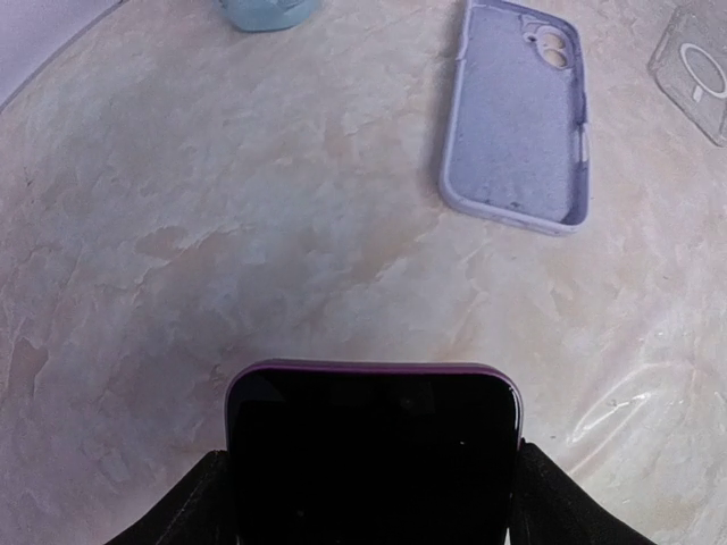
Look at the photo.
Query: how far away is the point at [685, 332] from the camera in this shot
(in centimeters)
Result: 16.9
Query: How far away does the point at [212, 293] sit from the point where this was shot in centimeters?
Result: 17.2
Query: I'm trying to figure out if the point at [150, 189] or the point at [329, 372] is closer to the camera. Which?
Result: point at [329, 372]
